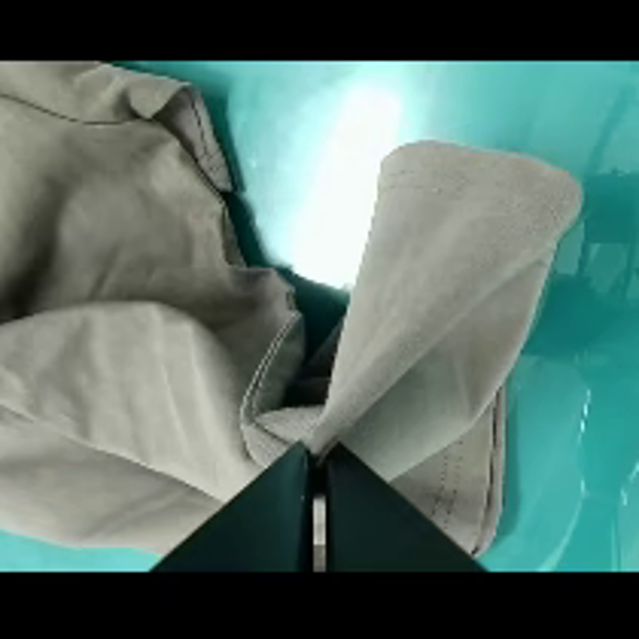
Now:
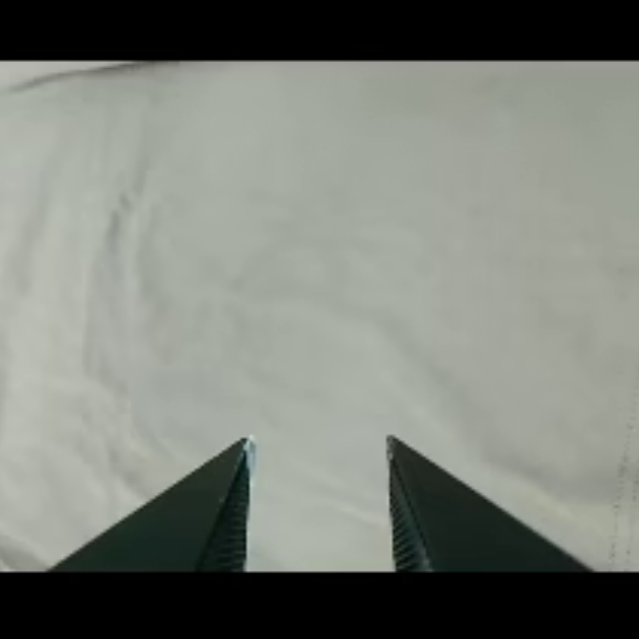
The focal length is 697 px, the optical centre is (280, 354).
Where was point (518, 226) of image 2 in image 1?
out of view
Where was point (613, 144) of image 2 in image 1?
out of view
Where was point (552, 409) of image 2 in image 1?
out of view
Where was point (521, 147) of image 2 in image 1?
out of view
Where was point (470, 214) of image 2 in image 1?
out of view
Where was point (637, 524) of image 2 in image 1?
out of view
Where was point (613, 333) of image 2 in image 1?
out of view
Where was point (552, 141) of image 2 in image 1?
out of view
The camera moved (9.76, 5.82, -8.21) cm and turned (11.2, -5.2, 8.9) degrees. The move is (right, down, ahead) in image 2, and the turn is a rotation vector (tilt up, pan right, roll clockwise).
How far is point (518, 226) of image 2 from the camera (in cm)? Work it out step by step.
In image 1: out of view, so can't triangulate
Depth by eye: about 33.4 cm
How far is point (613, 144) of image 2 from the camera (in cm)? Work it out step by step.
In image 1: out of view, so can't triangulate
Depth by eye: about 31.6 cm
